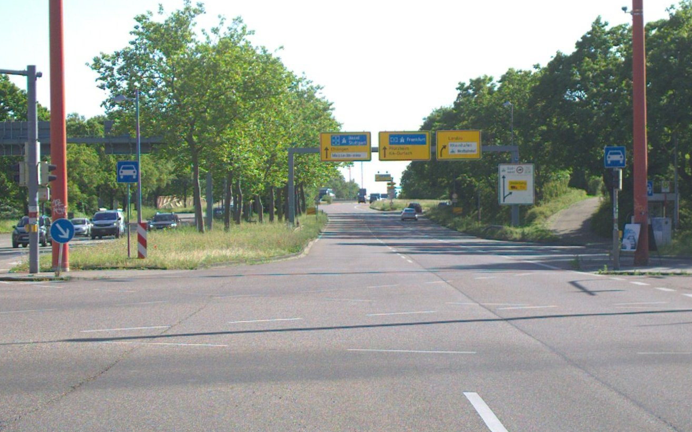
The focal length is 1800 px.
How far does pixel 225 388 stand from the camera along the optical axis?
15921 mm

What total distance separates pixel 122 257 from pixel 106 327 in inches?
1004

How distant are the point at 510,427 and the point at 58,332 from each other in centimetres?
1093

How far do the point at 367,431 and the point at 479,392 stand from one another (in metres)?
2.97

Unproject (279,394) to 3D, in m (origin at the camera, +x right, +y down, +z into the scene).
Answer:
(-0.57, 1.53, 15.45)

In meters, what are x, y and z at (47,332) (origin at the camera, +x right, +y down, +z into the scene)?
(-3.88, 1.50, 23.31)

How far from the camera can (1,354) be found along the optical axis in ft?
64.4

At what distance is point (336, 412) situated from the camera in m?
14.2

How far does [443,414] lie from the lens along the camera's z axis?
46.2 feet

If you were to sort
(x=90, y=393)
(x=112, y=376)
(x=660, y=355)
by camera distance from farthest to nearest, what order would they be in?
(x=660, y=355)
(x=112, y=376)
(x=90, y=393)

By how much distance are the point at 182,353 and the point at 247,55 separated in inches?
2405

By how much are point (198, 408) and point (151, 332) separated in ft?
29.6

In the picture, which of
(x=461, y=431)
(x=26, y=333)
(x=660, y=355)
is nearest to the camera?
(x=461, y=431)

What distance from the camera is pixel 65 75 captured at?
157 ft

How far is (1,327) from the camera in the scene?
24.4 m

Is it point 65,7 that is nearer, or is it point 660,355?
point 660,355

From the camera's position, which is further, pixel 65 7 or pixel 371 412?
pixel 65 7

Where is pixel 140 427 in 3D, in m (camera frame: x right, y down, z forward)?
(-1.49, 1.53, 13.06)

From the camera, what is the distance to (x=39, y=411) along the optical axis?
46.8 ft

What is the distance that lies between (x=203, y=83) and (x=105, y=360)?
60.8 m

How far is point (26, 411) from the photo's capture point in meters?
14.2

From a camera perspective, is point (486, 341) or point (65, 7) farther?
point (65, 7)

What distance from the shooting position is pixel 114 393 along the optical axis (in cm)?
1550
